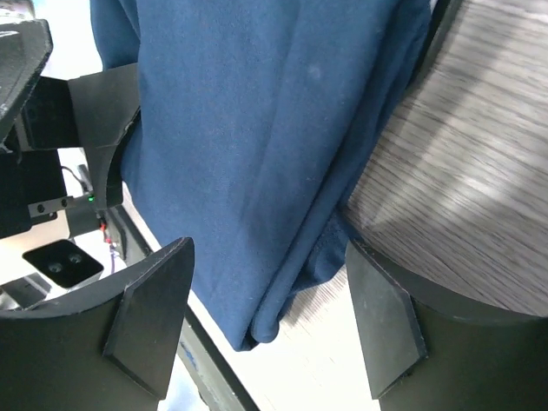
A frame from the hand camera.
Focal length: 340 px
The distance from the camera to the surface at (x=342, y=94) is 11 cm.
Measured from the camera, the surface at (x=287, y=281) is 17 cm away.
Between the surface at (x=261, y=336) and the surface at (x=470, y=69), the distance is 17 cm.
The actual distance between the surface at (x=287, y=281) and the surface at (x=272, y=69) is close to 10 cm.
